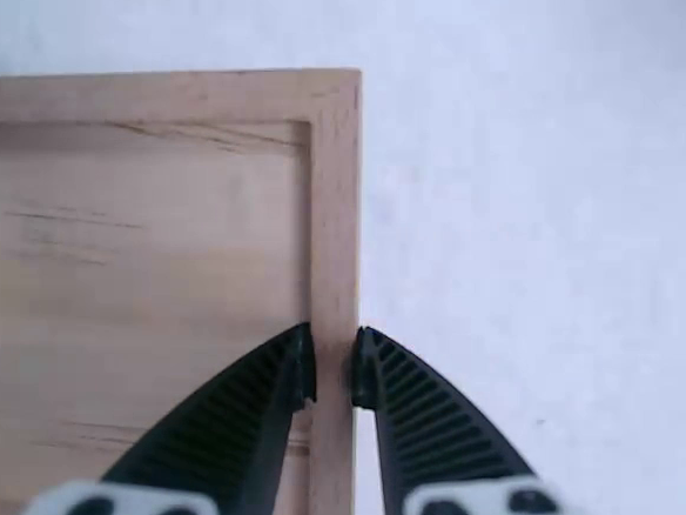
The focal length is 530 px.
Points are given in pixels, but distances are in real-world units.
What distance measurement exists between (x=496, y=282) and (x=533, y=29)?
0.280 ft

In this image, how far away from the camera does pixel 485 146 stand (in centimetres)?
17.9

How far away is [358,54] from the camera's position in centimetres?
17.9

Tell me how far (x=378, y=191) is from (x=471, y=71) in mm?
50

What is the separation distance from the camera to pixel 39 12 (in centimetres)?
17.9

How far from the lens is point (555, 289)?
0.596ft

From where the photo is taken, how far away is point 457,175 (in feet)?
0.591

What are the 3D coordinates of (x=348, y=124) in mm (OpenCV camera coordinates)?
(1, -31, 122)

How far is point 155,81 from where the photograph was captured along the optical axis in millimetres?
123

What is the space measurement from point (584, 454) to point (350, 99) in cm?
14.9

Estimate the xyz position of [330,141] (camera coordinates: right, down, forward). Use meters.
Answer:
(-0.003, -0.027, 0.123)

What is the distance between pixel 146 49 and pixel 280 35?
46mm

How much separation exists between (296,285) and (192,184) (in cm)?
3.7

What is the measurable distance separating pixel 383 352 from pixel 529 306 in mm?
84

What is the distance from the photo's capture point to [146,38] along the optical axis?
18.2 cm

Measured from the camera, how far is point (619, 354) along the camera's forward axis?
0.182m

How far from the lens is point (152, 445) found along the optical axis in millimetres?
88

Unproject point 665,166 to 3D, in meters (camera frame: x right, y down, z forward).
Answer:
(0.108, -0.031, 0.177)
